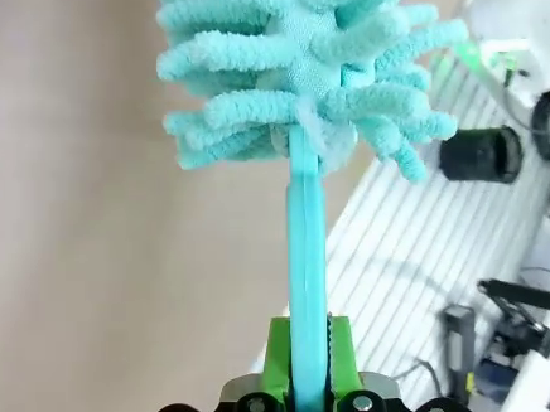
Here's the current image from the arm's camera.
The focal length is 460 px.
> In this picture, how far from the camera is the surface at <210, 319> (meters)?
0.358 m.
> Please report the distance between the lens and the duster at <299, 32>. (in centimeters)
10.7 cm.
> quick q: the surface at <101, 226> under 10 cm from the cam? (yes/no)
No.
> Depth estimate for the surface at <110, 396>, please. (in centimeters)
32.3 cm.
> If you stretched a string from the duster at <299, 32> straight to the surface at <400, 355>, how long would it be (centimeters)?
62.5 cm.
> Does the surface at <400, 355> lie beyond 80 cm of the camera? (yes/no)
No.
